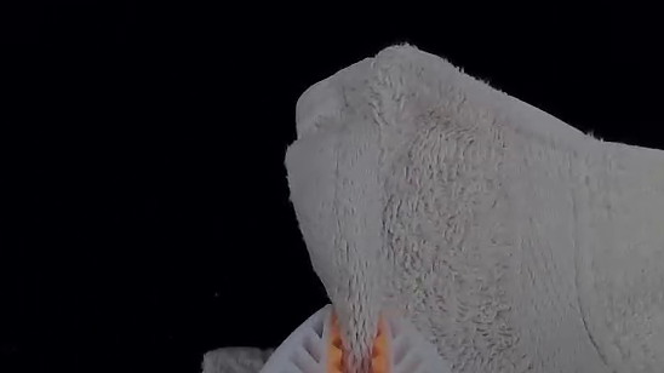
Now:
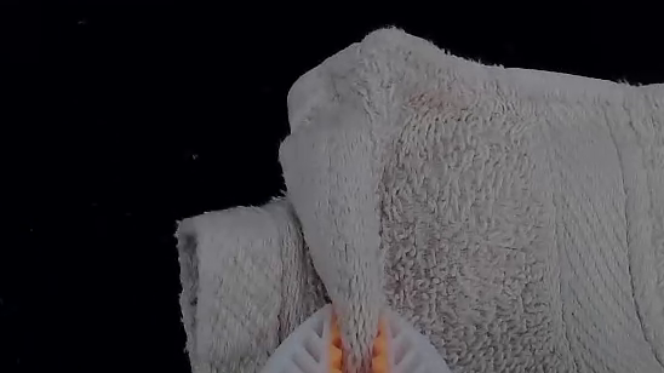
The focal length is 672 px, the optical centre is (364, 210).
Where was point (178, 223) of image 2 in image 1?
[203, 350]
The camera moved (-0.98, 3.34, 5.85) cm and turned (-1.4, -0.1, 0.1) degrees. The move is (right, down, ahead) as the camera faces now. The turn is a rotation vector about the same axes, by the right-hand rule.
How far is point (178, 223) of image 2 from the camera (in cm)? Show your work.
Same point in image 1: (203, 350)
Lens distortion: too large to triangulate
Depth by eye: about 12.7 cm
